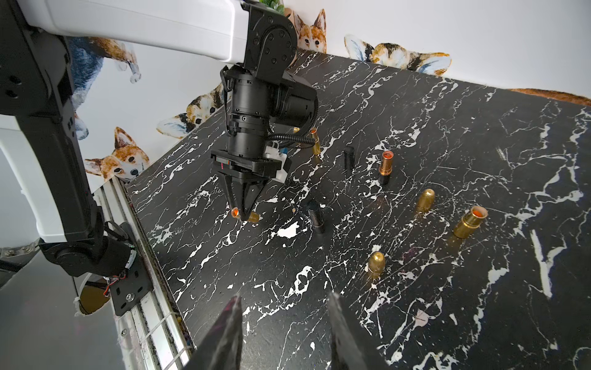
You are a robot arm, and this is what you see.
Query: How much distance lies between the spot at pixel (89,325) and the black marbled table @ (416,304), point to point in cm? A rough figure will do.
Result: Roughly 56 centimetres.
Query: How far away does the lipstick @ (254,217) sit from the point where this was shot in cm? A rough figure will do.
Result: Around 35 centimetres.
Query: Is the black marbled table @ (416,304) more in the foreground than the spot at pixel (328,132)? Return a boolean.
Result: True
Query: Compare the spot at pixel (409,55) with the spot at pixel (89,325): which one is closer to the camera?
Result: It's the spot at pixel (89,325).
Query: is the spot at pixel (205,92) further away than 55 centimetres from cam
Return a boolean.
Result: True
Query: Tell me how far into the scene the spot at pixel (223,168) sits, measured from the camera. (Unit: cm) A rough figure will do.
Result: Close to 30 centimetres.
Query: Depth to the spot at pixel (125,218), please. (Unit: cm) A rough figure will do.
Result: Roughly 52 centimetres from the viewpoint.
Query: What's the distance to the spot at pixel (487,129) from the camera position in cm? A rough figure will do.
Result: 37 centimetres, roughly.
